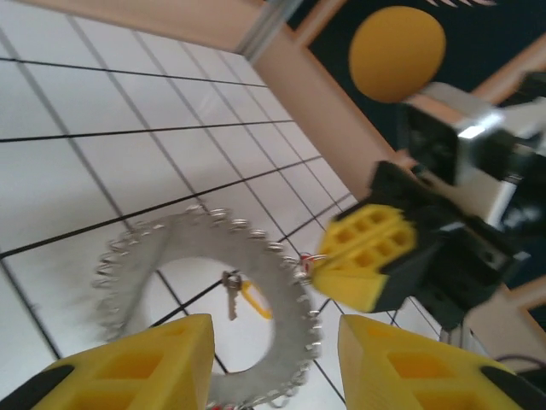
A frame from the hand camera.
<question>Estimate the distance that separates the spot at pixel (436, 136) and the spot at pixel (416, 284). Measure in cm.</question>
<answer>8.7 centimetres</answer>
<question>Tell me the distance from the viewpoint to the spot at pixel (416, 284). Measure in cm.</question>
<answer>20.0 centimetres</answer>
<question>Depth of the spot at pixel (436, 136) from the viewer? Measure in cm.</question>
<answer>17.2 centimetres</answer>
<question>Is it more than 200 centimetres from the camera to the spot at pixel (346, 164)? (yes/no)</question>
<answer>no</answer>
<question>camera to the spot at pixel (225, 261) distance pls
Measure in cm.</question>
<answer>19.6 centimetres</answer>
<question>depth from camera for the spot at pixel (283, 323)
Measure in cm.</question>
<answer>19.4 centimetres</answer>
